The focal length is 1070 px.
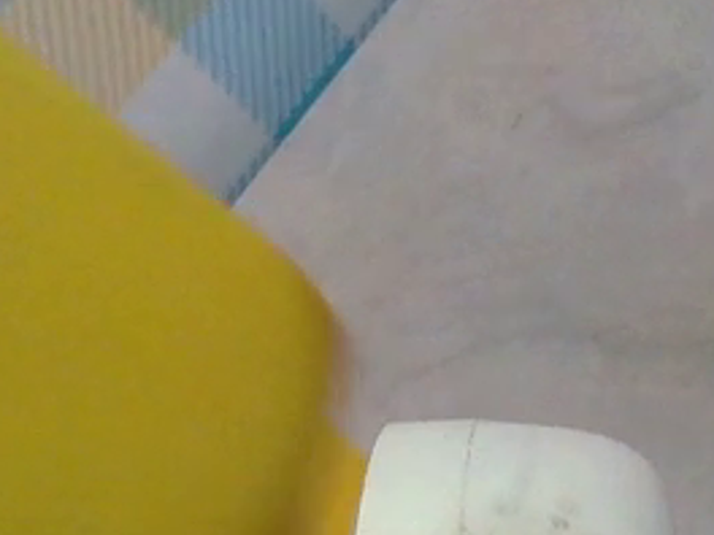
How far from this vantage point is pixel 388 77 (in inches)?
25.44

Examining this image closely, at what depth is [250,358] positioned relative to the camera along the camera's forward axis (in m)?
0.063

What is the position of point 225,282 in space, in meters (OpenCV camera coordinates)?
(-0.007, 0.001, 0.063)

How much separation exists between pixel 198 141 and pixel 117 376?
0.684 m

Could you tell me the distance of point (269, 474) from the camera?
6.2 cm

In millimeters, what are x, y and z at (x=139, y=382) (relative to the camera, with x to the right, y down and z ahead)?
(-12, 6, 59)

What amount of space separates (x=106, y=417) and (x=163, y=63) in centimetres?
67.9

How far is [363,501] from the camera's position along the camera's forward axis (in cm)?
7.7

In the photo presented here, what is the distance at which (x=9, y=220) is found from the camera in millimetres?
57

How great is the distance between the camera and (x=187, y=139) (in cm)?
72.8

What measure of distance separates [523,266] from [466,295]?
0.029 m

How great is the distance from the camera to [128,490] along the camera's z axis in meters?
0.058

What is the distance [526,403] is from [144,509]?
12.75 inches

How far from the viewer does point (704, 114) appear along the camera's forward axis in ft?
1.338

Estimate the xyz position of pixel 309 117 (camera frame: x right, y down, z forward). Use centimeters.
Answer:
(-2.7, -9.1, 68.8)

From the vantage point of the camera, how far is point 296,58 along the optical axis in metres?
0.755
